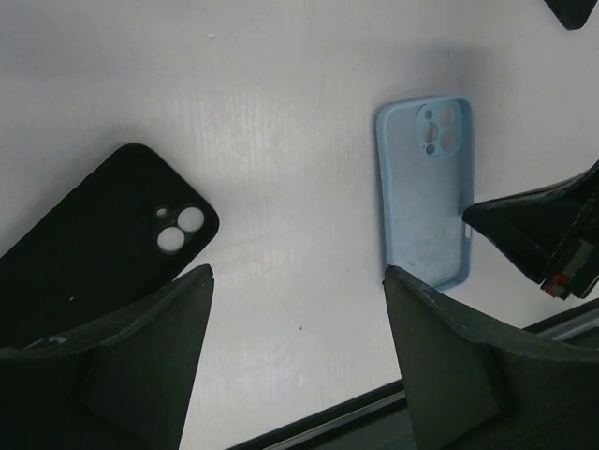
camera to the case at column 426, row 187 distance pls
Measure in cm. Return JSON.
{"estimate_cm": 31.1}
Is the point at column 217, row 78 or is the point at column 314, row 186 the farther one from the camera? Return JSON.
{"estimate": "point at column 314, row 186"}
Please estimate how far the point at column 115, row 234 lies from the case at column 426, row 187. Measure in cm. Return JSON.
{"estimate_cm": 23.9}
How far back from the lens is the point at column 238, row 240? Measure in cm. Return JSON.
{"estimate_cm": 25.3}
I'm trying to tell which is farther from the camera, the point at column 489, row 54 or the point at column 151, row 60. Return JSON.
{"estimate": "point at column 489, row 54"}
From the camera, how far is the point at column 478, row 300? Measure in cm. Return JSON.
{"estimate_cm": 38.8}
